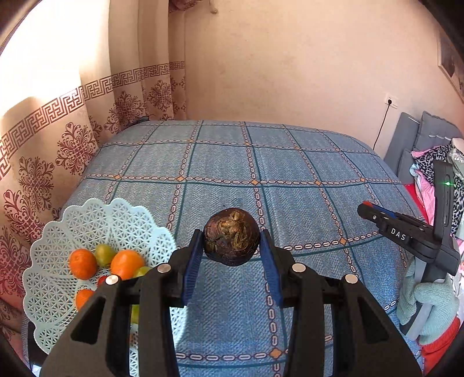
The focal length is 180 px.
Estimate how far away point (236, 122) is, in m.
0.520
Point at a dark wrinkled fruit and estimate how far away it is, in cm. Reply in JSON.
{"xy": [231, 233], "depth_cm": 11.1}
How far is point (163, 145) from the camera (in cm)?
37.2
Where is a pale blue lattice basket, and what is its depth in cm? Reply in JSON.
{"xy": [118, 224], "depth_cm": 18.9}
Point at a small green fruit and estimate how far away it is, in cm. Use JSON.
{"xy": [105, 253], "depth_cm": 16.2}
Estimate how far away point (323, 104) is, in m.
0.986
